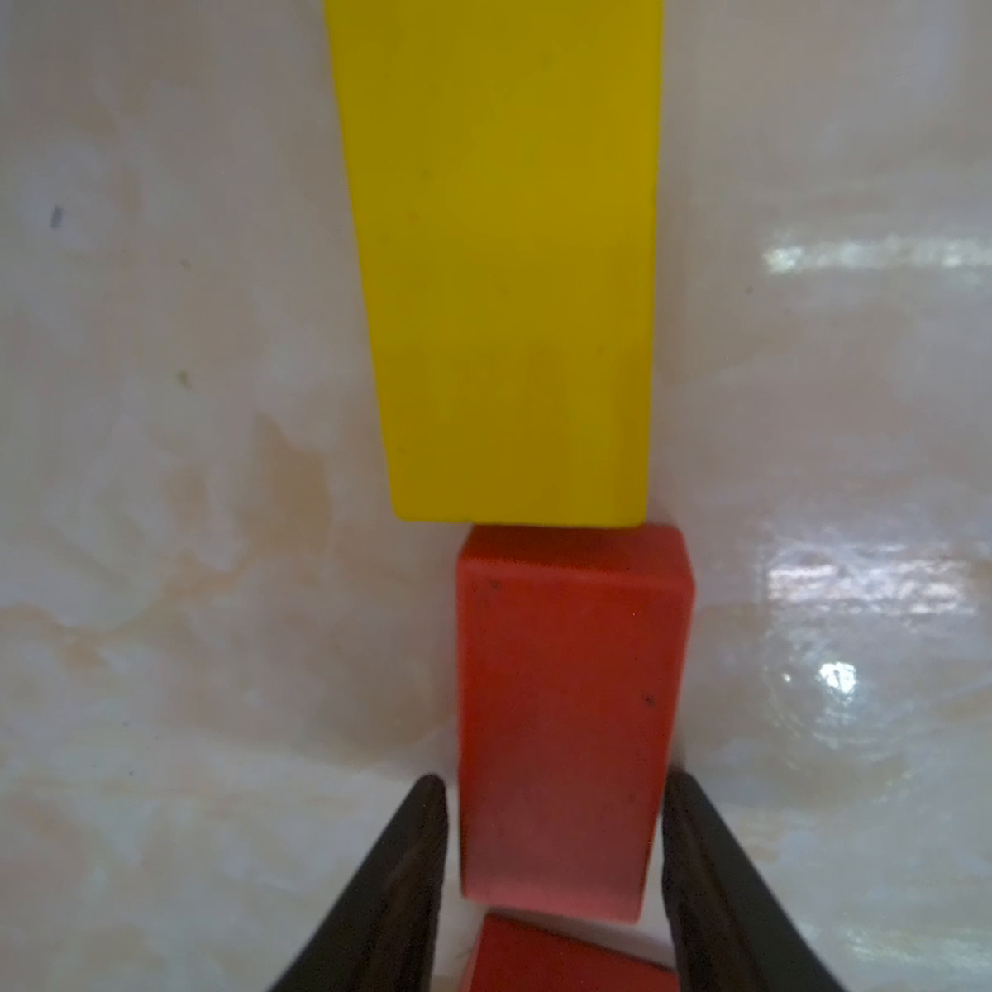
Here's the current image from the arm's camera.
The lateral move that lines the hand up with the yellow block seen at (514, 258) is 0.5 cm to the left.
To touch the red block seen at (570, 713), the robot must shift its gripper 0.1 cm to the right, 2.6 cm up and 0.6 cm back.
According to the wrist camera, the yellow block seen at (514, 258) sits relative to the claw's center line at 8.2 cm up.
